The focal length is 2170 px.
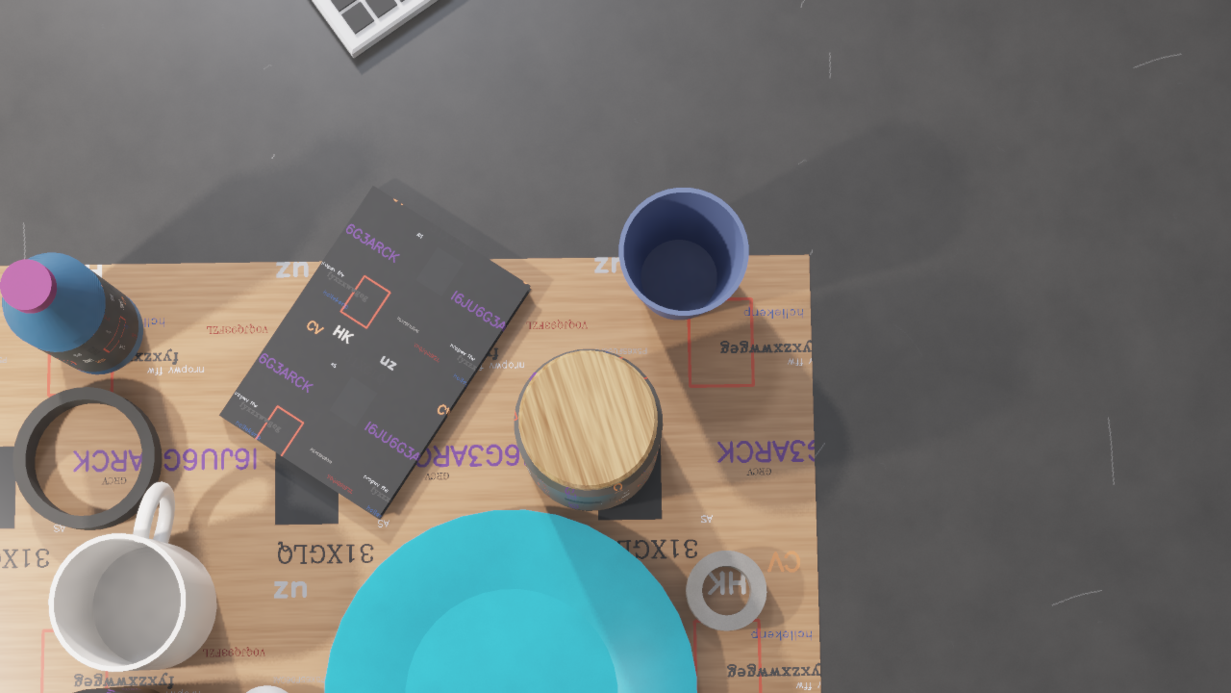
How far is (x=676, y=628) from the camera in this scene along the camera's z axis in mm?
1406

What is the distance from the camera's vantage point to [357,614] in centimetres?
140.7

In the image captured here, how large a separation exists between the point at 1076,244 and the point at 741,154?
23.4 centimetres

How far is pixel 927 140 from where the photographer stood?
1.468 meters

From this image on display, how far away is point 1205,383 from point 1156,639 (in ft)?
0.568

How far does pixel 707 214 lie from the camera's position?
139.0 cm

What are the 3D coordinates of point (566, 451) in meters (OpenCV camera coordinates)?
(-0.029, 0.062, 1.283)

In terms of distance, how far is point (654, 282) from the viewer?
144.9 cm

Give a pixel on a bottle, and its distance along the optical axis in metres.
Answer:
(70,313), 1.300 metres

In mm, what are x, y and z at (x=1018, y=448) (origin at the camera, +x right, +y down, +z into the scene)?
(268, 67, 1439)

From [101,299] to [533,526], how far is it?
31.1 centimetres

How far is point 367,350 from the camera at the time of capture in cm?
143.3

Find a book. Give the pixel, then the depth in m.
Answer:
(376,352), 1.432 m

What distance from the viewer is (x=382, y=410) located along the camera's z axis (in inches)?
56.18

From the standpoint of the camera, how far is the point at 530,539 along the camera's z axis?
1416mm

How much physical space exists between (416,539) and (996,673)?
38.9 centimetres
